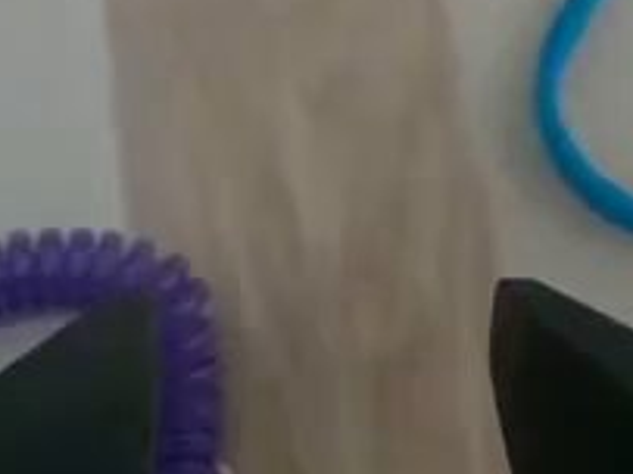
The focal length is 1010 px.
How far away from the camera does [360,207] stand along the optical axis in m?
0.13

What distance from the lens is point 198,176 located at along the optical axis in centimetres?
12.8

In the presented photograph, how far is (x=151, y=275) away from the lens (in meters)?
0.12

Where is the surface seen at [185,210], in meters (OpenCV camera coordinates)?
(-0.017, -0.004, 0.128)

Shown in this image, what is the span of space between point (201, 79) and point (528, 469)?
63 mm

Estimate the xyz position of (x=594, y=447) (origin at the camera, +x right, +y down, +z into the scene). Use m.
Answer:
(0.022, 0.017, 0.086)

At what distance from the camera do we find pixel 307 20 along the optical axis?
134 millimetres

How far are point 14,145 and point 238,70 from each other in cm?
3.0

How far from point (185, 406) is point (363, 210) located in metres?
0.03

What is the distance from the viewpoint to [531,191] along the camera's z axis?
13.5cm

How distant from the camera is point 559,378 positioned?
0.09 m

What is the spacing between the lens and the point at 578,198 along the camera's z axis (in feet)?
0.44

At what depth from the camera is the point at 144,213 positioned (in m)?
0.13

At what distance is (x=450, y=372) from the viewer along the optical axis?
129 millimetres

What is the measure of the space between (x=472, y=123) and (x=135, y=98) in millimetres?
44

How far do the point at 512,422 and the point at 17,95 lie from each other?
0.236ft

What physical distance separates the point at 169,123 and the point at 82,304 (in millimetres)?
26

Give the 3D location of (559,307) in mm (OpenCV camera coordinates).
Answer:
(23, 7, 101)
